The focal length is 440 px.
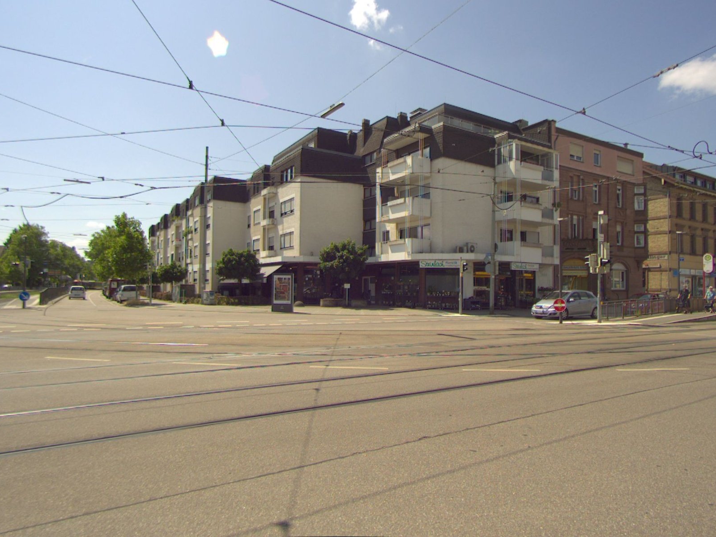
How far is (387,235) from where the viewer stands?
116ft

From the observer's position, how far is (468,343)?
11753 mm

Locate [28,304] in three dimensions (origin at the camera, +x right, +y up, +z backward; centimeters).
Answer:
(-2033, -214, -2649)

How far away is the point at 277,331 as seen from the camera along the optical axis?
559 inches

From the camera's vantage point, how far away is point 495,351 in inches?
413

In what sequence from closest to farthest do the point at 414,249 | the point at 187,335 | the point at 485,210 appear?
1. the point at 187,335
2. the point at 414,249
3. the point at 485,210

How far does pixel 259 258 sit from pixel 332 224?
6.72 m

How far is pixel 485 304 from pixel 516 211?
6800mm

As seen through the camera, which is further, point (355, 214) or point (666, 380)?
point (355, 214)

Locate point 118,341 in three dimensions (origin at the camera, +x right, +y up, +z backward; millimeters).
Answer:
(-6045, -1776, -10888)

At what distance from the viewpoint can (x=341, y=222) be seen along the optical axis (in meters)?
37.7

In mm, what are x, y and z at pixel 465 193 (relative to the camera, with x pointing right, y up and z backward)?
(7611, 5104, -31666)

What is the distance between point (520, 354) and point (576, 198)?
33687 mm

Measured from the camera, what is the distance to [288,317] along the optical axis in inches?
799

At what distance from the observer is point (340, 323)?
1707 cm

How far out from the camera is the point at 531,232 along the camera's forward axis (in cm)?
3579

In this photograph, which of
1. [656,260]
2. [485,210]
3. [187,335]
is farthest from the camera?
[656,260]

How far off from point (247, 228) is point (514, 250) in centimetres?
2709

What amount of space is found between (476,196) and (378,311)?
39.9 ft

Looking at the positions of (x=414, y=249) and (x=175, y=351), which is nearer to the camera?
(x=175, y=351)

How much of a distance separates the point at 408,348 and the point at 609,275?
38.8 meters

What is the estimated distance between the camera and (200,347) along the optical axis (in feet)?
33.1

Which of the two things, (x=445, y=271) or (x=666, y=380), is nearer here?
(x=666, y=380)
